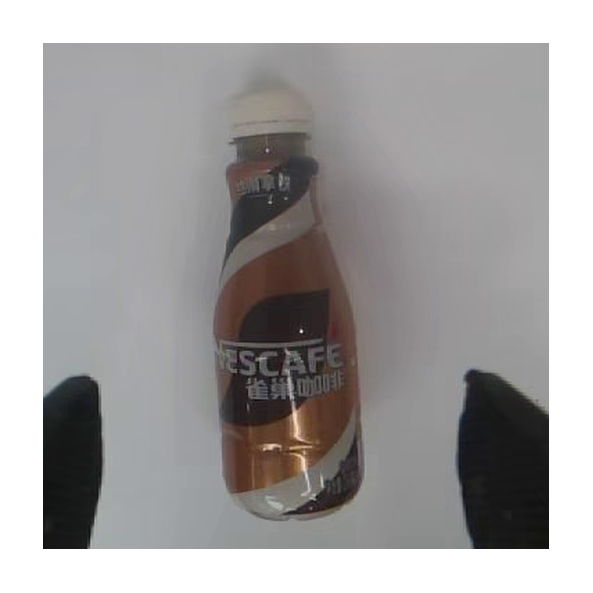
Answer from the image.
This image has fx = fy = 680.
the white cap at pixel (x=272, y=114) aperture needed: 2 centimeters
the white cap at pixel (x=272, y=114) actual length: 3 centimeters
